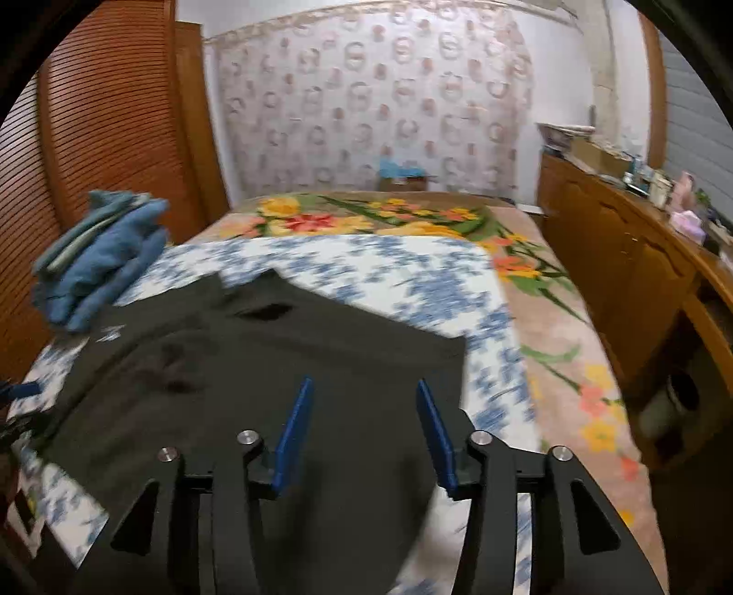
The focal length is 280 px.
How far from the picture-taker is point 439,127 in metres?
1.574

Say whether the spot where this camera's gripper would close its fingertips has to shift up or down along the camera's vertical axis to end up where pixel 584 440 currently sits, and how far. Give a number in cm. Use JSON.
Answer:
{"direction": "down", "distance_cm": 17.9}

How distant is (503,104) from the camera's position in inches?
52.68

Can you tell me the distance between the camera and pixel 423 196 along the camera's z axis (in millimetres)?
1270

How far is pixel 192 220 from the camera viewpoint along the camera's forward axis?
1.130 metres

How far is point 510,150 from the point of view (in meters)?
1.538

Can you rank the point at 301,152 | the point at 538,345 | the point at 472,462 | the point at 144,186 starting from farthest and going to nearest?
the point at 301,152
the point at 144,186
the point at 538,345
the point at 472,462

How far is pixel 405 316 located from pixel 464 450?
0.150 m

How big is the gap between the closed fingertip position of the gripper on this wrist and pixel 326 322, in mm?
99

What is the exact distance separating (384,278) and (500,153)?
1919mm

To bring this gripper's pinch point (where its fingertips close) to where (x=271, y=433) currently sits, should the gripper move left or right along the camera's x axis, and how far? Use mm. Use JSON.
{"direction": "left", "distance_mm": 30}

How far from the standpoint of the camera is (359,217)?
1.084 meters

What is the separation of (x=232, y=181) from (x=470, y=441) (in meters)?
2.453

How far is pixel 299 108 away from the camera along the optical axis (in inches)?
62.92

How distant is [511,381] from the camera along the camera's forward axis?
17.1 cm

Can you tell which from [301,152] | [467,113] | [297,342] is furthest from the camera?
[301,152]

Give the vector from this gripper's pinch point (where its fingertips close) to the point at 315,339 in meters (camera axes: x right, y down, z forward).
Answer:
(-0.035, -0.020, 0.077)

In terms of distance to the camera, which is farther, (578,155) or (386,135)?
(386,135)

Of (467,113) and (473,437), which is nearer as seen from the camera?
(473,437)

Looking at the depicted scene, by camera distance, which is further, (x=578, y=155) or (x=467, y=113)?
(x=467, y=113)

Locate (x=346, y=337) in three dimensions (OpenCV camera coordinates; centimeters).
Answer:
(-1.2, 1.5, 20.5)

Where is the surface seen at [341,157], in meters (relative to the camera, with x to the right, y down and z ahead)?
(-0.151, -1.118, 1.816)

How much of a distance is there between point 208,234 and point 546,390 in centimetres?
123.0

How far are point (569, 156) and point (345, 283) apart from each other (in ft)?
5.978

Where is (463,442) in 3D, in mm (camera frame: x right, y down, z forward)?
(30, 38, 77)

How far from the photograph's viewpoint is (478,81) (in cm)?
128.2

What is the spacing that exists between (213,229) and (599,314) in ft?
5.934
